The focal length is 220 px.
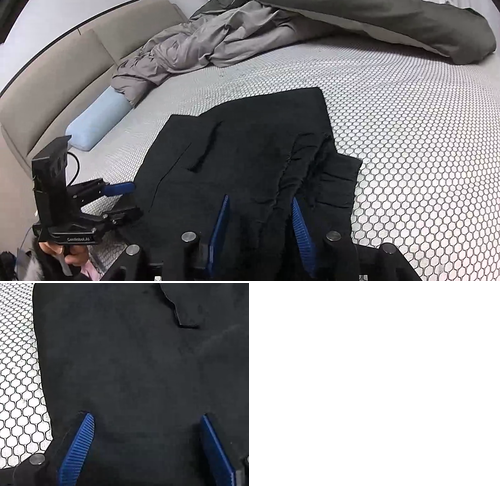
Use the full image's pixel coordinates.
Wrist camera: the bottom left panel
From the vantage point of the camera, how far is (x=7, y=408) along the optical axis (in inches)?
6.48

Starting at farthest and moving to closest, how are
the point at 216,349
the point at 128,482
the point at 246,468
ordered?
the point at 216,349
the point at 128,482
the point at 246,468

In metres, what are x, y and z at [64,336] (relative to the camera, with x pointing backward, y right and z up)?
(-0.198, -0.058, 0.045)

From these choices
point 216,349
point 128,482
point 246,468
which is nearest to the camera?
point 246,468

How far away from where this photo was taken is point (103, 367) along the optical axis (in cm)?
17.7

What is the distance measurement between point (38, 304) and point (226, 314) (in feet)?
0.690

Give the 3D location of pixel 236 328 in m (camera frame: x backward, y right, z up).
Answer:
(-0.195, 0.113, 0.055)

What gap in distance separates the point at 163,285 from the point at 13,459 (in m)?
0.228

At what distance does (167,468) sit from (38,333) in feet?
0.559

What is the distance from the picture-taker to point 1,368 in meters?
0.191

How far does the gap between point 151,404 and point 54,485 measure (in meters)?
0.098

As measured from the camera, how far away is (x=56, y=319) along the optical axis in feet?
0.688

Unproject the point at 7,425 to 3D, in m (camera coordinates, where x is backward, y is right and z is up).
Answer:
(-0.156, -0.096, -0.034)

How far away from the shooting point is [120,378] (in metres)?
0.171

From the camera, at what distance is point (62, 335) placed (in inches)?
7.80

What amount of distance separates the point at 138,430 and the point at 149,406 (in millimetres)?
21

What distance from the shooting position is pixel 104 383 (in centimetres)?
16.9

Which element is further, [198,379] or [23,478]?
[198,379]

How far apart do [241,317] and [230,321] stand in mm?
17

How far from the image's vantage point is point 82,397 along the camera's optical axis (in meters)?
0.162

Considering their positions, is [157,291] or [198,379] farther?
[157,291]

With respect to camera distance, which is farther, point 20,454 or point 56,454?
point 20,454

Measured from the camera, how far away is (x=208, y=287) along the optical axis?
23.0 centimetres
